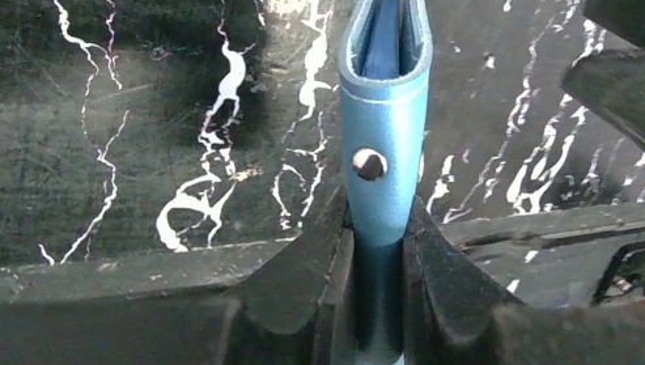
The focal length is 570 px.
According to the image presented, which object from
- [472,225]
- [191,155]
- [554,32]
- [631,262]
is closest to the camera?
[191,155]

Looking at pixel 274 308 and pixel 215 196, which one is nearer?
pixel 274 308

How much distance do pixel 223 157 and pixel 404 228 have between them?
0.426ft

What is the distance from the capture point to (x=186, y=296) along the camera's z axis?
269 millimetres

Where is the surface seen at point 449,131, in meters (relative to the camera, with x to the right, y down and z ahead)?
(0.065, -0.026, 0.282)

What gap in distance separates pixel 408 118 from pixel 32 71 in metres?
0.134

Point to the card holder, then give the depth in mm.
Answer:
(382, 113), 93 mm

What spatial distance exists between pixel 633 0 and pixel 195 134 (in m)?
0.160

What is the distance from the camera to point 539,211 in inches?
14.40

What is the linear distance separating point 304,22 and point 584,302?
0.404 metres

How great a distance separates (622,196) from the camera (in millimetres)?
417

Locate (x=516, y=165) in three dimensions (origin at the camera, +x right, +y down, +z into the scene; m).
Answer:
(0.115, -0.010, 0.325)

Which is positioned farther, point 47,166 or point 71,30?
point 47,166

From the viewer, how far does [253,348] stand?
44 mm

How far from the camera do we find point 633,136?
15.8cm

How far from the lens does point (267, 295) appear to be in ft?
0.275

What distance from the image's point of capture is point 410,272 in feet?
0.304

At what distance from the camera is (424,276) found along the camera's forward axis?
9.0 centimetres
